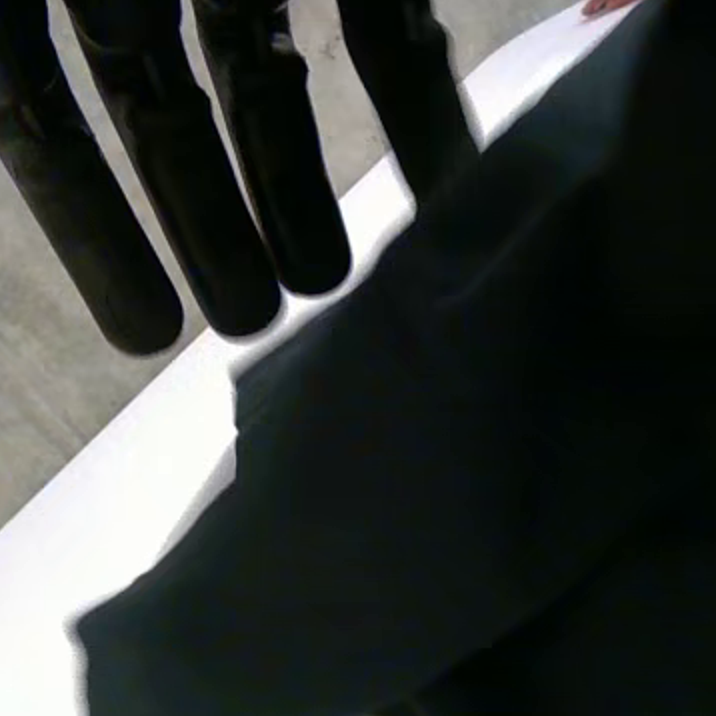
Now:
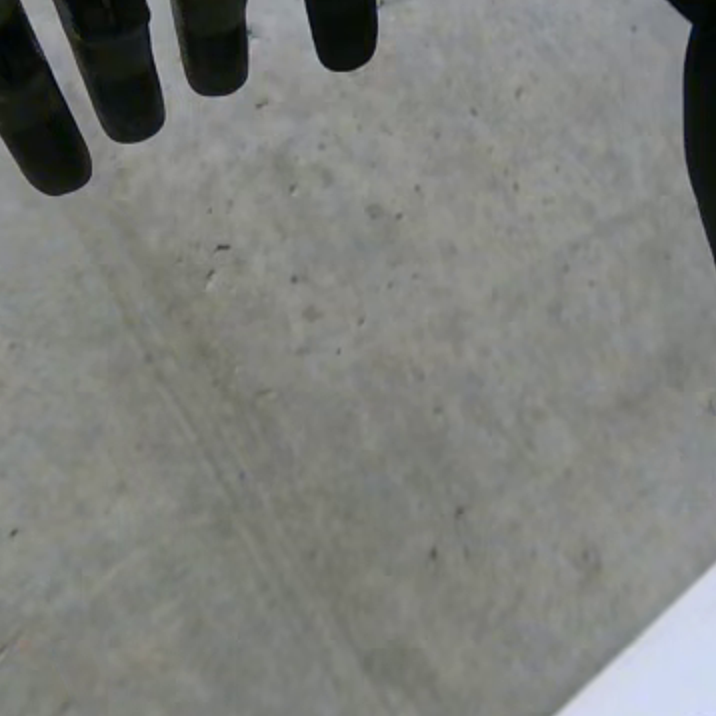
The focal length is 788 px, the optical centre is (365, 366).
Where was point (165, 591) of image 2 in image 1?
out of view
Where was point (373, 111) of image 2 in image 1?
out of view
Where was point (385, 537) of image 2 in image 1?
out of view
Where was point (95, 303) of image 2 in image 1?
out of view
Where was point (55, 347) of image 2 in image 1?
out of view
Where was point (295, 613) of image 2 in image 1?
out of view
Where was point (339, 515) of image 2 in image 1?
out of view
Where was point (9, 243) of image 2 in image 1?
out of view
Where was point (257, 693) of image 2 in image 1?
out of view
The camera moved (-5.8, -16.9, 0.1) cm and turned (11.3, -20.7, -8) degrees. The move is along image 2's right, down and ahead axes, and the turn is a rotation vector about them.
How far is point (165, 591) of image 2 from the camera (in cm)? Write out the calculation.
Match in image 1: out of view, so can't triangulate
Depth by eye ≈ 50.7 cm
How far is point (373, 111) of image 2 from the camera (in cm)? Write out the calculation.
Match in image 1: out of view, so can't triangulate
Depth by eye ≈ 64.7 cm
